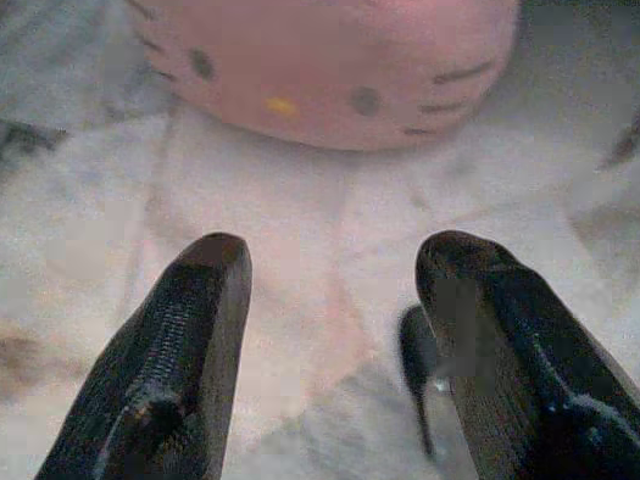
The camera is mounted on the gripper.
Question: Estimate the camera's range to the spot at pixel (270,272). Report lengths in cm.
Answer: Roughly 65.8 centimetres from the viewpoint.

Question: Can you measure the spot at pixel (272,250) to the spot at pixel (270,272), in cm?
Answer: 2.9 centimetres

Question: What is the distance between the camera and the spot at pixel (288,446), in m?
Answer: 0.622 metres.

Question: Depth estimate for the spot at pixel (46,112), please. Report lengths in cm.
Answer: It's about 75.5 centimetres away.

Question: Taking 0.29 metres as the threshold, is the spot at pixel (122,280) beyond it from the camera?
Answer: yes

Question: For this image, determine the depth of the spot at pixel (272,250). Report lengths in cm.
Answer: 66.2 centimetres.

